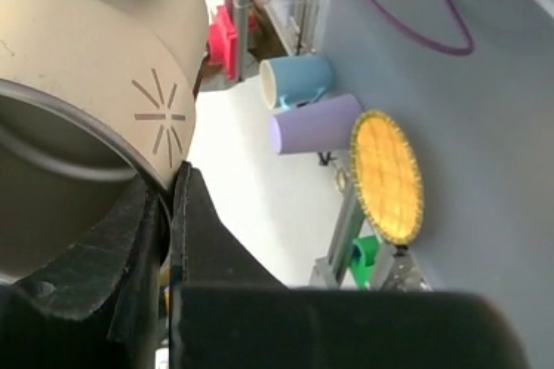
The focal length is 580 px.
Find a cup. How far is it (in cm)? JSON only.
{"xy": [294, 80], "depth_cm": 94.6}
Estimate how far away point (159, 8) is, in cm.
15.2
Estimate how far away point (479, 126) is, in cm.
59.4
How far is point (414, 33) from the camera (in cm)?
68.1
